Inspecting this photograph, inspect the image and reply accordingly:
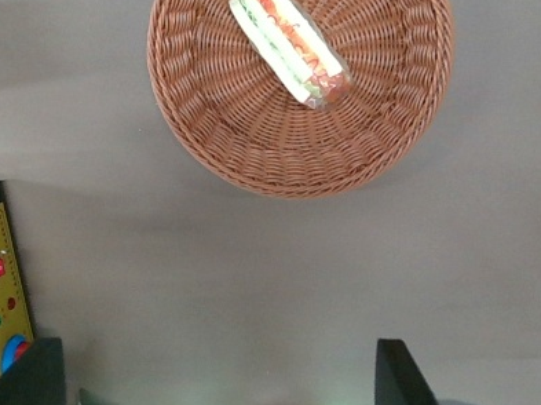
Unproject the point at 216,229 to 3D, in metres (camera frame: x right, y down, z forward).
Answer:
(-0.064, 0.031, 0.637)

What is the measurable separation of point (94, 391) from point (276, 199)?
374 millimetres

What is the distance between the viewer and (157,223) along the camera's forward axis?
636 mm

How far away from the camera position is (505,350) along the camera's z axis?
0.695 metres

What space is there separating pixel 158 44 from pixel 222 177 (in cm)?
14.6

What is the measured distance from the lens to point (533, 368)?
0.705 m

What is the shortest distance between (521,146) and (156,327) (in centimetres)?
49.0

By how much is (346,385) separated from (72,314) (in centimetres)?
36.9

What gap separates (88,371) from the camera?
71.9cm

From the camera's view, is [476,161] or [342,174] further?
[476,161]

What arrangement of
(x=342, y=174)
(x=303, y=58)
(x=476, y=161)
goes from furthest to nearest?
(x=476, y=161)
(x=342, y=174)
(x=303, y=58)

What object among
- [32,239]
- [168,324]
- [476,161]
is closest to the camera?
[476,161]

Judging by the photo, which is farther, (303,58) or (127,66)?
(127,66)

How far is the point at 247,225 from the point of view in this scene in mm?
635

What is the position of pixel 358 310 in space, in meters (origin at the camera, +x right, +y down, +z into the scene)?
(0.110, 0.135, 0.677)

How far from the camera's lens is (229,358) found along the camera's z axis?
2.320 ft

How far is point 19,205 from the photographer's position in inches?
24.82

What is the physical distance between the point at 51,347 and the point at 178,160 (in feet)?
1.557

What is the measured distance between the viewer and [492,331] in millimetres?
684

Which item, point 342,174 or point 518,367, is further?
point 518,367

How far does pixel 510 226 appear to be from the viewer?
630mm

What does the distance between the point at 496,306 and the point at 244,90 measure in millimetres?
410

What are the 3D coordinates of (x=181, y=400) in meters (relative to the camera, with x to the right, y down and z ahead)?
(-0.121, 0.267, 0.734)
